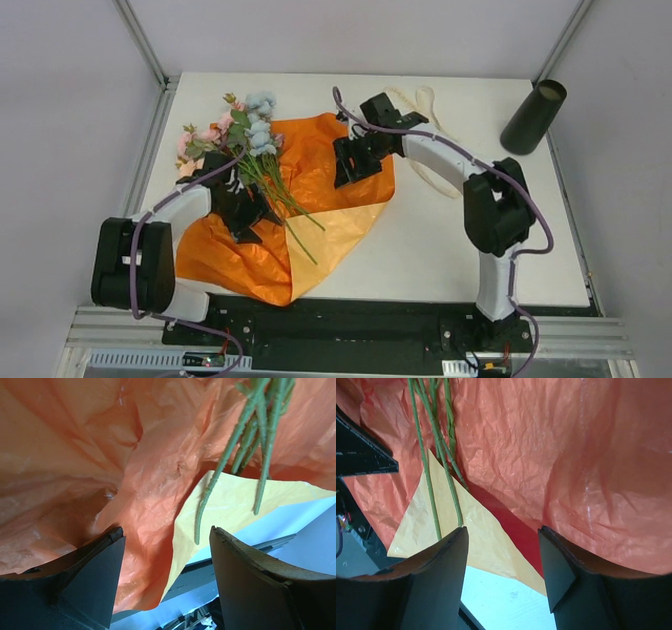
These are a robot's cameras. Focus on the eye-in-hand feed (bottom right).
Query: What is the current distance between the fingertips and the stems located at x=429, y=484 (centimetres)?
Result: Around 18.1 cm
